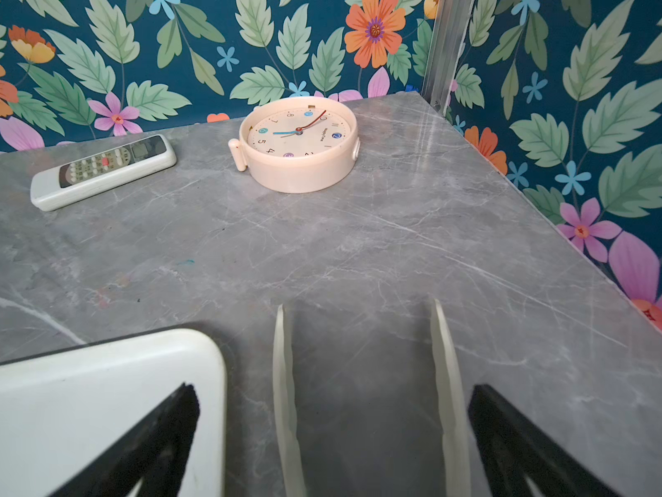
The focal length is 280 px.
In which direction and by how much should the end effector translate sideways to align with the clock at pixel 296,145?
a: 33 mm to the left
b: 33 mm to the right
a
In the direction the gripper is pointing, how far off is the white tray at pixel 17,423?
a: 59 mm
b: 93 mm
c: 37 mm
c
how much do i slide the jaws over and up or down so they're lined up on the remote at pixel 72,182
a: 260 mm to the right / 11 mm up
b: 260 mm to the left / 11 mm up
b
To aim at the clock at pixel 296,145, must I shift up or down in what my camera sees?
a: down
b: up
b
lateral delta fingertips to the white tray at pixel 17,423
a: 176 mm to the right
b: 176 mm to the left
b
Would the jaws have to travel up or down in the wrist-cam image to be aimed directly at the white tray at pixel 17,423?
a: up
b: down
b
